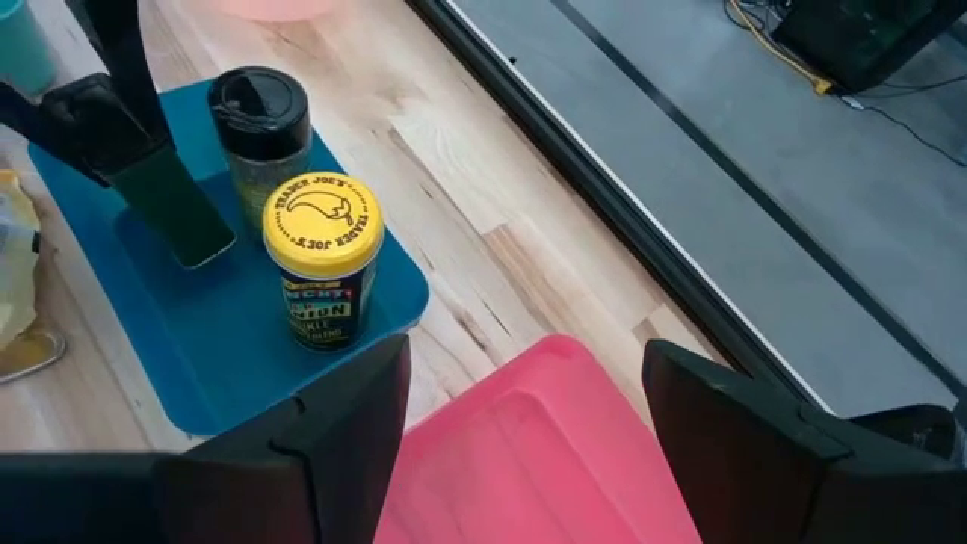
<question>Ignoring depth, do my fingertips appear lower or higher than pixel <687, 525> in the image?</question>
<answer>In the image, the fingertips appear higher than pixel <687, 525>.</answer>
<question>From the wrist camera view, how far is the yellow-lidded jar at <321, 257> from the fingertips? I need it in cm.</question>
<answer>approx 12.1 centimetres</answer>
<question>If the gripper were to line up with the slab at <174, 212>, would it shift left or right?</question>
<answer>That's left.</answer>
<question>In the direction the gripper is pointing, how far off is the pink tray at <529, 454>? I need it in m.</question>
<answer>0.141 metres ahead.</answer>
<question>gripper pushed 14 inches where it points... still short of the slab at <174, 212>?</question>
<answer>No</answer>
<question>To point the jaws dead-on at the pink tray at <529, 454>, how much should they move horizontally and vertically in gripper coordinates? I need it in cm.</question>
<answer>Go 1.5 centimetres to the right and 14.7 centimetres down.</answer>
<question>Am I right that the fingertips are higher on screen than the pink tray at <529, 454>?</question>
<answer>Yes.</answer>
